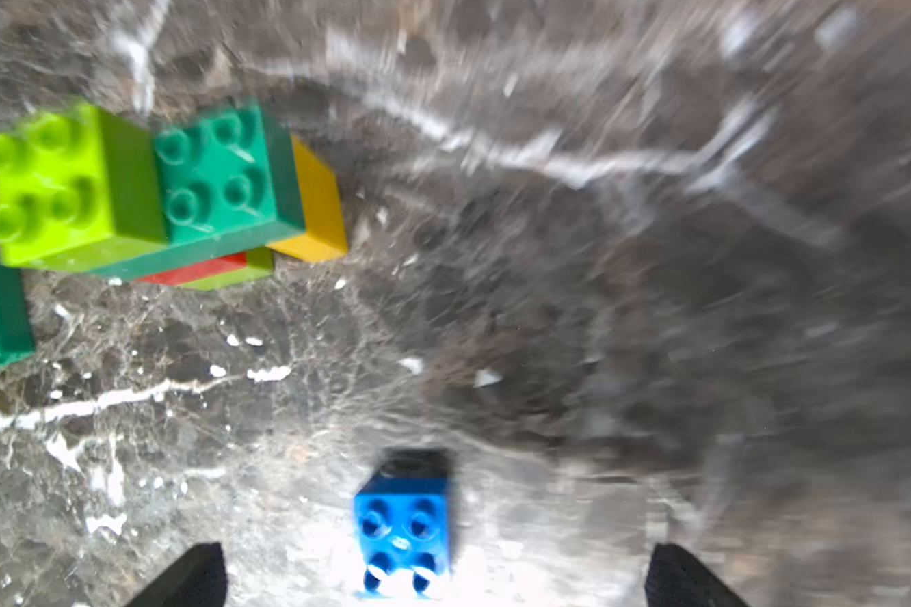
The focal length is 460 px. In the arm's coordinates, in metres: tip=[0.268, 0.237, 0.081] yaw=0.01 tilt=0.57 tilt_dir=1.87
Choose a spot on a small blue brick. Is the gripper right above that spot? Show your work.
Small blue brick: at (403, 527)
Where the gripper would land: (472, 461)
Gap right in the image ≈ -0.020 m
Gap up in the image ≈ -0.016 m
Image right, in the arm's axes = (cos(yaw), sin(yaw)) = (cos(0.01), sin(0.01)) = (1.000, 0.010)
Image up, in the arm's axes = (-sin(yaw), cos(yaw)) = (-0.010, 1.000)
Move = gap right * image right + gap up * image up = -0.020 * (1.000, 0.010) + (-0.016) * (-0.010, 1.000) = (-0.020, -0.016) m
Goal = tip + move = (0.268, 0.237) + (-0.020, -0.016) = (0.248, 0.221) m
Distance to move = sqrt((-0.020)^2 + (-0.016)^2) = 0.026 m
Lined up (within 0.02 m)? 0.026 >= 0.02, so no
